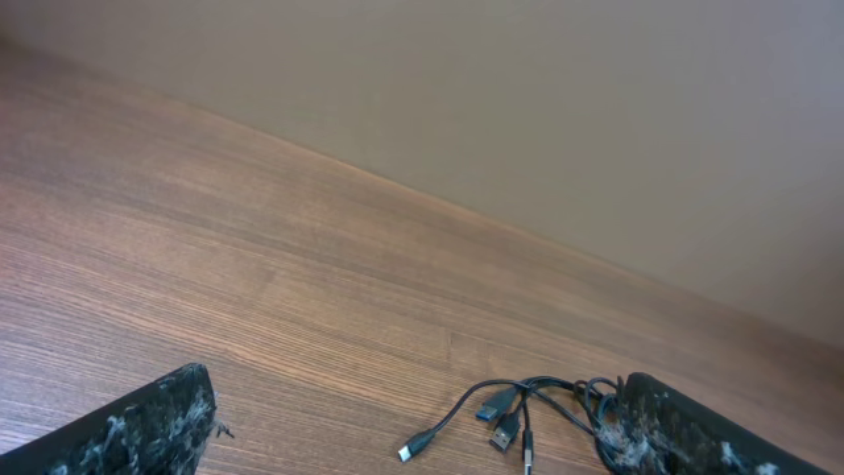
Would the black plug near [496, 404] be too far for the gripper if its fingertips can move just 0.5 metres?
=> nope
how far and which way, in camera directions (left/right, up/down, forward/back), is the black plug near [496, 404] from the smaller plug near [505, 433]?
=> left: 0.004 metres, up: 0.015 metres and forward: 0.017 metres
